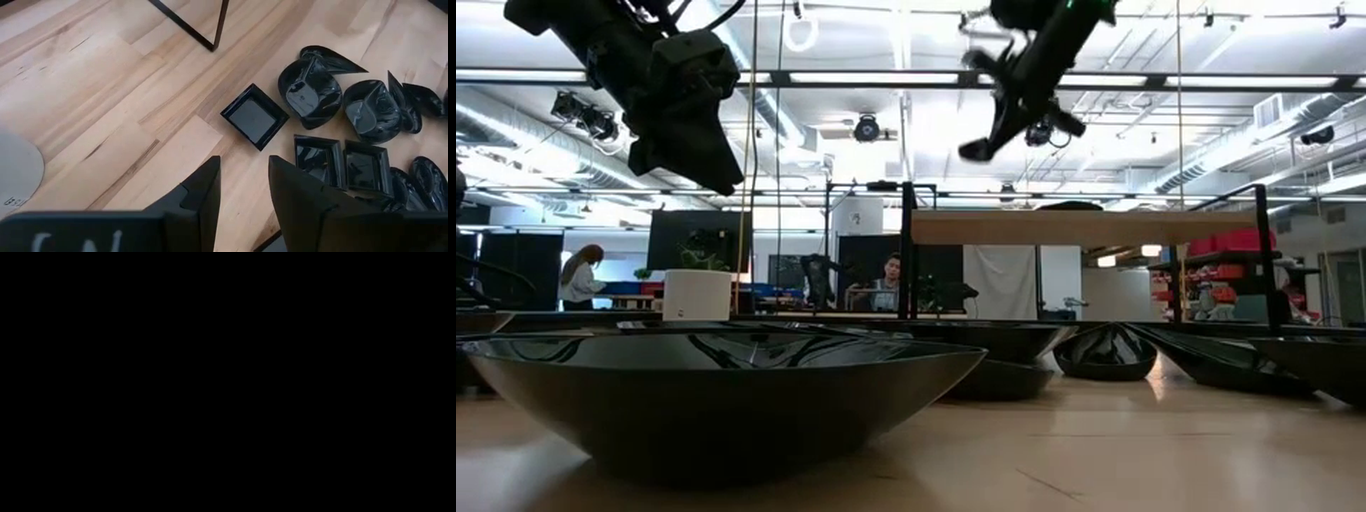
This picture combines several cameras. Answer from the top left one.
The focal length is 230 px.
What's the spacing between the jaw tips and the square plate at (254, 115)?
Answer: 0.169 m.
